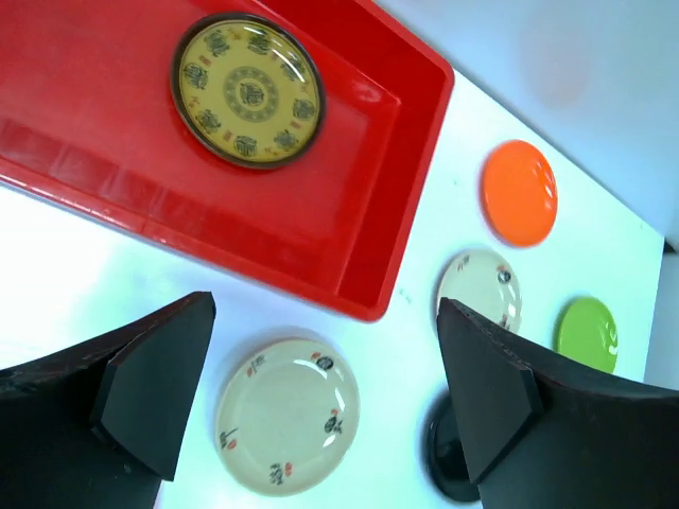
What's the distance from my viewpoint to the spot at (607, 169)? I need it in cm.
64.6 centimetres
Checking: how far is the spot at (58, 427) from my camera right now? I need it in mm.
70 millimetres
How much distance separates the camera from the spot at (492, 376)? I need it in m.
0.095 metres
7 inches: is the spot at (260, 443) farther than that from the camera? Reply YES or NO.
YES
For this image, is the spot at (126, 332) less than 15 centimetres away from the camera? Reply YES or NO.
YES
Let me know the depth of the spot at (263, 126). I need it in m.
0.408 metres
